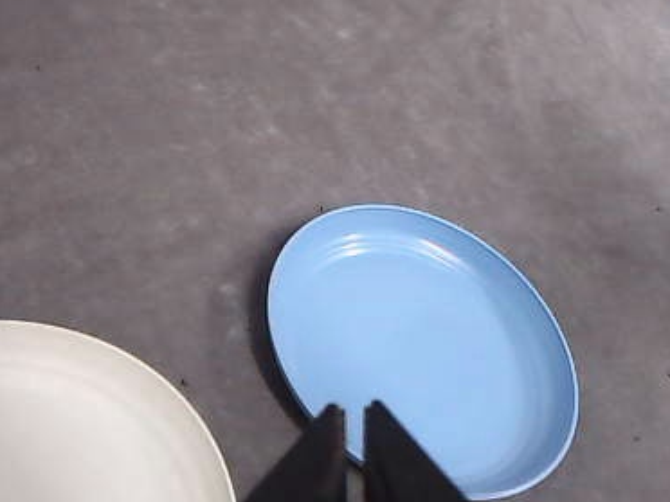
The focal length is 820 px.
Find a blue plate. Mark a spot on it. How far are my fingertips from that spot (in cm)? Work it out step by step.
Where the fingertips would meet: at (362, 427), depth ≈ 12.3 cm
Blue plate: at (391, 306), depth ≈ 50.8 cm
Forward = object depth - fingertip depth = 50.8 - 12.3 = 38.5 cm
Right of the fingertips ≈ 2.1 cm
Down from the fingertips ≈ 1.8 cm
Straight-line distance = √(forward² + right² + down²) = √(38.5² + 2.1² + 1.8²) = 38.6 cm
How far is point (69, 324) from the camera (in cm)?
42.2
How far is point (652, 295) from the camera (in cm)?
63.3
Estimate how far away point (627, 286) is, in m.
0.628
